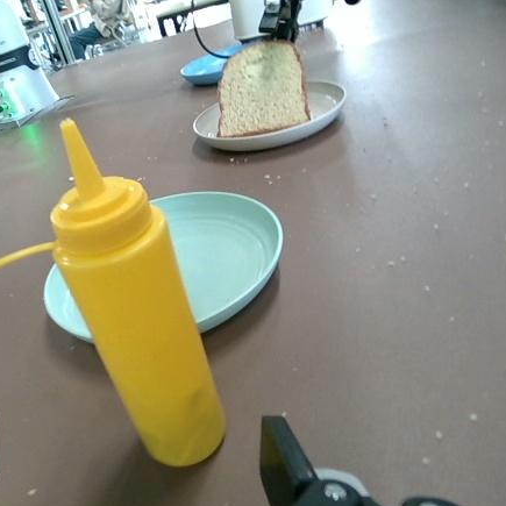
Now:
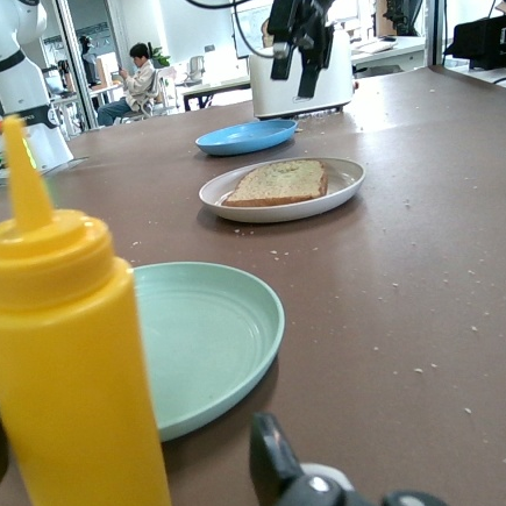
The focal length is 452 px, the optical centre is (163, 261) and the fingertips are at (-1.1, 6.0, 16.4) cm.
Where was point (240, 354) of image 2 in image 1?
[247, 265]
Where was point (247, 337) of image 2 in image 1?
[252, 251]
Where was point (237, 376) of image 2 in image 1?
[247, 282]
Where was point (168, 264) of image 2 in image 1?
[175, 196]
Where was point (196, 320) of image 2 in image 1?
[206, 241]
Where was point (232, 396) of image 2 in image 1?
[243, 297]
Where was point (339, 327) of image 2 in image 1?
[327, 236]
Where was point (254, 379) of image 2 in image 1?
[260, 284]
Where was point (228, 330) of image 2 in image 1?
[235, 248]
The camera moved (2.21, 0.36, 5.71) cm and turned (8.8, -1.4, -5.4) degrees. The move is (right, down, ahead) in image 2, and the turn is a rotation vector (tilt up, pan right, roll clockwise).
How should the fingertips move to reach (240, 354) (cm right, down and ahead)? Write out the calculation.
Match in image 1: (247, 265)
Lens distortion: small
With the camera's turn undone = (247, 265) rotated by (-8.8, 1.4, 5.4) degrees = (256, 344)
Disparity in x = 256 - 240 = 16 px
Pixels from centre = 256 - 163 = 93 px
Depth = (focal length · move right - pixels from centre · move ahead) / disparity = (452 · 2.21 - 93 · 5.71) / 16 = (998.92 - 531.03) / 16 = 467.89 / 16 = 29.2 cm
Right of the camera = (x - centre x) · depth / focal length = (240 - 163) · 29.2 / 452 = 5.0 cm
Down from the camera = (y - centre y) · depth / focal length = (354 - 261) · 29.2 / 452 = 6.0 cm
Offset = (right, down, depth) - fingertips = (5.0, 6.0, 29.2) - (-1.1, 6.0, 16.4) = (6.1, 0.0, 12.8) cm
Between the fingers? no
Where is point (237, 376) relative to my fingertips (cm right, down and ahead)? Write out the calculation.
Match in image 1: (247, 282)
Lens distortion: small
With the camera's turn undone = (247, 282) rotated by (-8.8, 1.4, 5.4) degrees = (255, 361)
Disparity in x = 255 - 237 = 18 px
Pixels from centre = 255 - 163 = 92 px
Depth = (focal length · move right - pixels from centre · move ahead) / disparity = (452 · 2.21 - 92 · 5.71) / 18 = (998.92 - 525.32) / 18 = 473.6 / 18 = 26.3 cm
Right of the camera = (x - centre x) · depth / focal length = (237 - 163) · 26.3 / 452 = 4.3 cm
Down from the camera = (y - centre y) · depth / focal length = (376 - 261) · 26.3 / 452 = 6.7 cm
Offset = (right, down, depth) - fingertips = (4.3, 6.7, 26.3) - (-1.1, 6.0, 16.4) = (5.4, 0.7, 9.9) cm
Between the fingers? no
